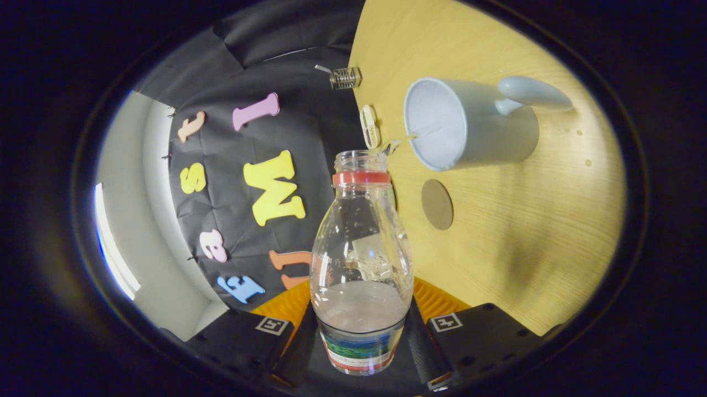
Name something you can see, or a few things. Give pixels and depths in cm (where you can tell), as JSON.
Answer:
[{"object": "wooden table", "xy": [525, 231]}, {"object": "clear plastic bottle", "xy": [360, 259]}, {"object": "round brown coaster", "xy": [437, 204], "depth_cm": 34.0}, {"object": "small clear holder", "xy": [345, 77]}, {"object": "pale blue cup", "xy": [470, 124]}]

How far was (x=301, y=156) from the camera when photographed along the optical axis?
0.778m

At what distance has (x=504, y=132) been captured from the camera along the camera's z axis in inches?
3.30

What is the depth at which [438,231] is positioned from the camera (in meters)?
0.354

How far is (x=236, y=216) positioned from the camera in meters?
0.836

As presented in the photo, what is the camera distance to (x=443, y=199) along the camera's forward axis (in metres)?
0.310

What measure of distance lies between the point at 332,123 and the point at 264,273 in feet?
3.275

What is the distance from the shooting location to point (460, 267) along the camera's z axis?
279mm

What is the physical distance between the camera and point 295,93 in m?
0.726

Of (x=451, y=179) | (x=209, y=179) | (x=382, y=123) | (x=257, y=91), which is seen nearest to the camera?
(x=451, y=179)

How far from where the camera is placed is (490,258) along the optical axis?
0.635ft

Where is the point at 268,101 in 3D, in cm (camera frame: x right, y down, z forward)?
(-43.7, -57.6, 72.9)

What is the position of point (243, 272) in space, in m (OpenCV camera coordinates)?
(-0.689, 0.516, 0.889)

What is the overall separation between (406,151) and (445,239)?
252 millimetres

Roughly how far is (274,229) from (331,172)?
435 millimetres

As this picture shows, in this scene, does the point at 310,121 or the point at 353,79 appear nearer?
the point at 353,79

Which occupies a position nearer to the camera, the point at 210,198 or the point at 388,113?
the point at 388,113

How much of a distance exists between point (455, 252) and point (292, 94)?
3.207 feet
